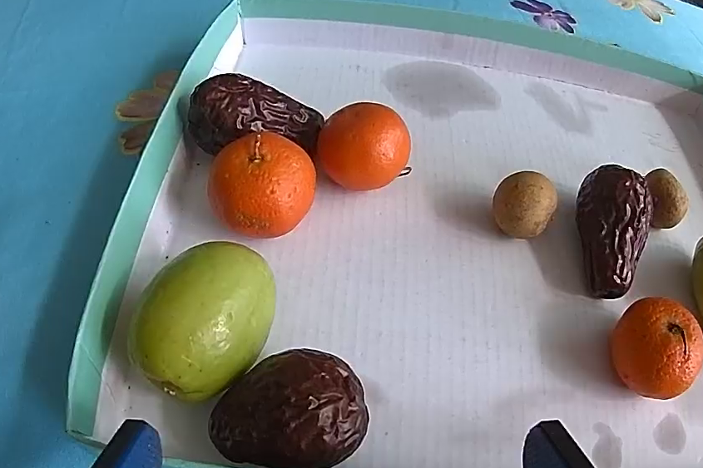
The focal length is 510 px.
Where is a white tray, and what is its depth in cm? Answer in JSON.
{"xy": [472, 334], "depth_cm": 17.3}
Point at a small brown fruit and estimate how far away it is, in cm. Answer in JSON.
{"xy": [523, 199], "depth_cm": 18.0}
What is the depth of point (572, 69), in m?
0.25
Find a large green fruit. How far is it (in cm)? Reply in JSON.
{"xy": [205, 315], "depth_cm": 13.5}
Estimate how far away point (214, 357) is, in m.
0.14
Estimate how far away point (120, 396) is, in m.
0.15
